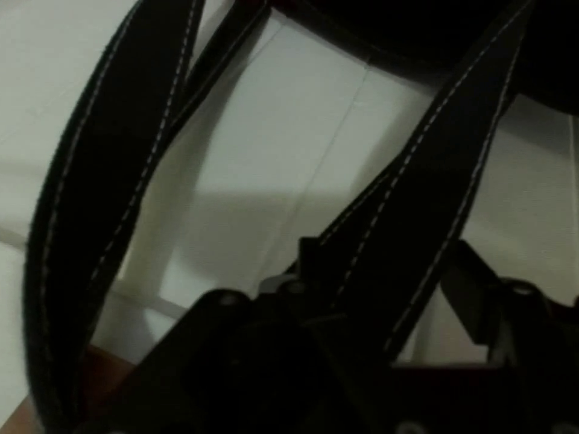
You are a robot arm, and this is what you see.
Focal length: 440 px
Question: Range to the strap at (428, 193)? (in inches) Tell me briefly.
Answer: Seen from the camera, the strap at (428, 193) lies at a depth of 5.9 in.

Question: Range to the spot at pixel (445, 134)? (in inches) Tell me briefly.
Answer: Seen from the camera, the spot at pixel (445, 134) lies at a depth of 6.0 in.

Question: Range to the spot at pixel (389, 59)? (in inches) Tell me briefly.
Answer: Seen from the camera, the spot at pixel (389, 59) lies at a depth of 13.9 in.

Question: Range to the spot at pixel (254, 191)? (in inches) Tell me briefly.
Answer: Seen from the camera, the spot at pixel (254, 191) lies at a depth of 10.0 in.

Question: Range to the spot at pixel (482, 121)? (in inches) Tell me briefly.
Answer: Seen from the camera, the spot at pixel (482, 121) lies at a depth of 6.0 in.

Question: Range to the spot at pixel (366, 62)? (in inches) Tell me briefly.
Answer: Seen from the camera, the spot at pixel (366, 62) lies at a depth of 13.6 in.

